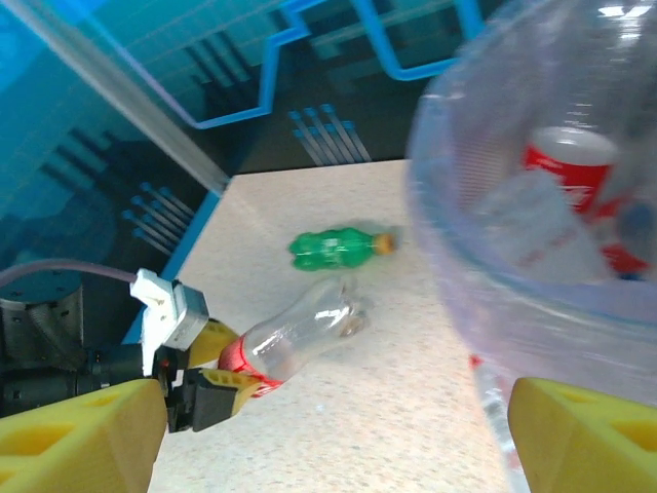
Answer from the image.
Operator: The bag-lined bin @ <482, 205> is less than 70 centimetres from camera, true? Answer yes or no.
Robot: Yes
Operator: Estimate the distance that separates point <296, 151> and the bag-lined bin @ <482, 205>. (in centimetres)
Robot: 56.5
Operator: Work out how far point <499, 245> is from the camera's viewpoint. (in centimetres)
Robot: 23.6
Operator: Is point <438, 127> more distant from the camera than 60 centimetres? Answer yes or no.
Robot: No
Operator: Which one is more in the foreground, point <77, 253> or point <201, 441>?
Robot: point <201, 441>
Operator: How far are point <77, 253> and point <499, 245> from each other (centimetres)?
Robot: 77.9
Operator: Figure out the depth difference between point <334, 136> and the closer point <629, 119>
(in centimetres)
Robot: 42.2
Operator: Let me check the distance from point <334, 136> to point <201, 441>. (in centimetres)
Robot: 53.0
